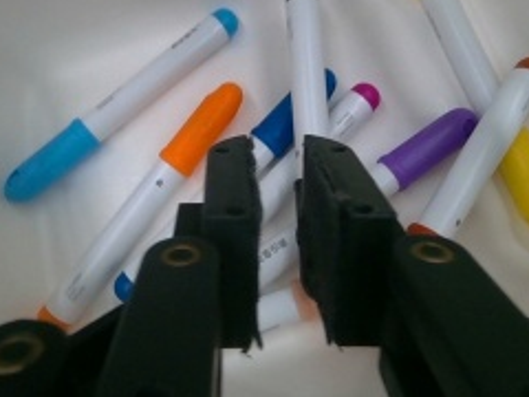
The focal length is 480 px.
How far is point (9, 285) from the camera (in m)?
0.20
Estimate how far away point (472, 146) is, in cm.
20.0
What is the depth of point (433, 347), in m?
0.06
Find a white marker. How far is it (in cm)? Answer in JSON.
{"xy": [523, 89], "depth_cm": 20.1}
